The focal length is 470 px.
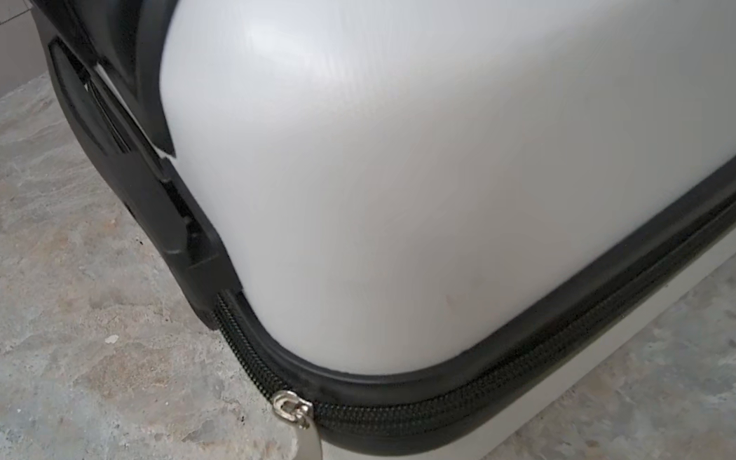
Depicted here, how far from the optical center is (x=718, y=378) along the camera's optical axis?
0.799ft

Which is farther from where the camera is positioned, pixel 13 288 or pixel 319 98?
pixel 13 288

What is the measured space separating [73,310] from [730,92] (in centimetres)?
36.2

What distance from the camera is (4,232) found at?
384mm

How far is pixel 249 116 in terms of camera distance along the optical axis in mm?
87

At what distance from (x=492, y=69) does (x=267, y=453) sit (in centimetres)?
21.3

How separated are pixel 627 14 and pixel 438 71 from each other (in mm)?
40

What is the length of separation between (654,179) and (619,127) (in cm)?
3.3

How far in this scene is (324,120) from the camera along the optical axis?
0.084 m

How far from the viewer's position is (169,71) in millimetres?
97

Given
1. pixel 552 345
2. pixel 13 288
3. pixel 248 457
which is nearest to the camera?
pixel 552 345

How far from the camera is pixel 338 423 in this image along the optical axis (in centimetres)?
13.5

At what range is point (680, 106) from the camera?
12.3cm

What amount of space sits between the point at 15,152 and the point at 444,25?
540mm

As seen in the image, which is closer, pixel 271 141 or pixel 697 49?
pixel 271 141

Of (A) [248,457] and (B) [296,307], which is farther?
(A) [248,457]

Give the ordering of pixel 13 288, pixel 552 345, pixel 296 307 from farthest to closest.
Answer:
pixel 13 288, pixel 552 345, pixel 296 307

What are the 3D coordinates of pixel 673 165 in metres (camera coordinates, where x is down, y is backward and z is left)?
(-0.015, -0.138, -0.082)

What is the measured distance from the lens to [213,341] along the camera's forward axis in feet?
0.939

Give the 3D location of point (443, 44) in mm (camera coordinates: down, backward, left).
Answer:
(-28, -84, -12)

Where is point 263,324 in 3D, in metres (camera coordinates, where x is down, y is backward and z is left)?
(0.027, -0.136, 0.032)

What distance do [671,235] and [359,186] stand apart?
0.396 feet

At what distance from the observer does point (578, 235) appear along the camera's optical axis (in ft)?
0.416
